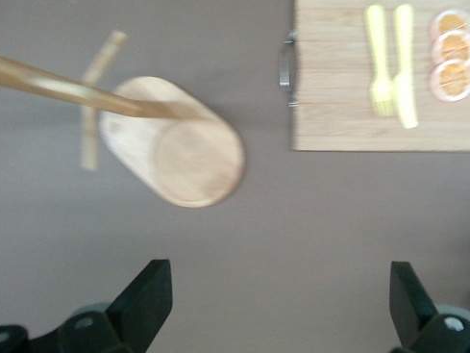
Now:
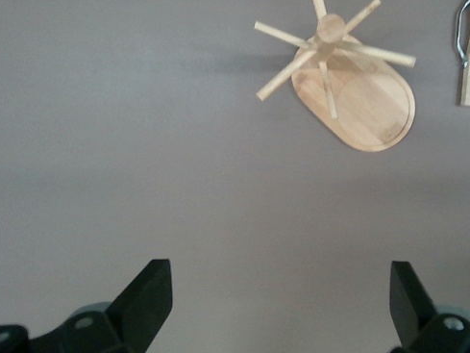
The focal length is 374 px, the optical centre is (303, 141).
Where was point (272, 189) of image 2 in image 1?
[87, 256]
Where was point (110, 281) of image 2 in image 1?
out of view
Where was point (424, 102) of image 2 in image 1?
[254, 148]
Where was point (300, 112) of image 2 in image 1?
[117, 166]
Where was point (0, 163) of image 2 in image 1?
out of view
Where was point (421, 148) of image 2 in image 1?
[255, 202]
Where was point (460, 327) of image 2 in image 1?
on the gripper
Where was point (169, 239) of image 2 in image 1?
out of view
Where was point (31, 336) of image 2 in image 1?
on the gripper
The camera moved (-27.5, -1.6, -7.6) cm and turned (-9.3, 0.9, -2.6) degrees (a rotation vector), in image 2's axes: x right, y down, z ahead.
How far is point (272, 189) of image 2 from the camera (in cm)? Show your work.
Same point in image 1: (87, 256)
Lens distortion: small
With the camera's turn undone = (87, 256) rotated by (9.3, -0.9, 2.6) degrees = (83, 183)
Disparity in x = 83 − 272 = -189 px
Pixels from centre = 83 − 303 = -220 px
Depth = (focal length × move right − pixels from centre × move ahead) ÷ disparity = (374 × (-27.5) − (-220) × (-7.6)) ÷ (-189) = (-10285 − 1672) ÷ (-189) = -11957 ÷ (-189) = 63.3 cm
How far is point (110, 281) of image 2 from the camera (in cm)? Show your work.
Same point in image 1: out of view, so can't triangulate
Depth ≈ 64.2 cm
